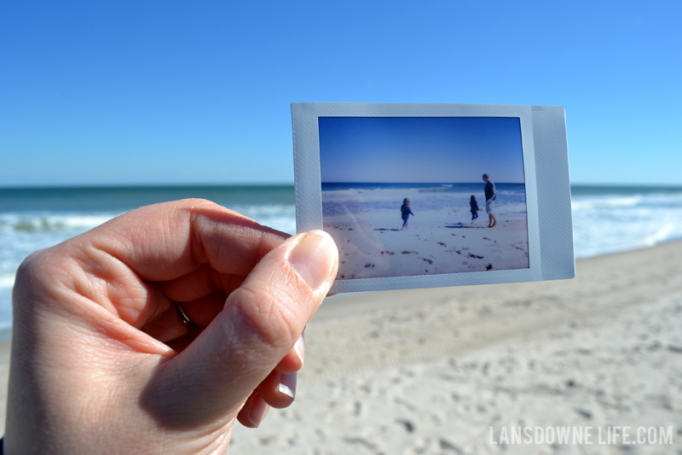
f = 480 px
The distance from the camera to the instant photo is 15.0 centimeters.
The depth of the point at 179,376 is 12.2 centimeters.
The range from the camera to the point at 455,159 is 15.3 centimeters.
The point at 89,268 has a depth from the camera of 13.9 centimeters.
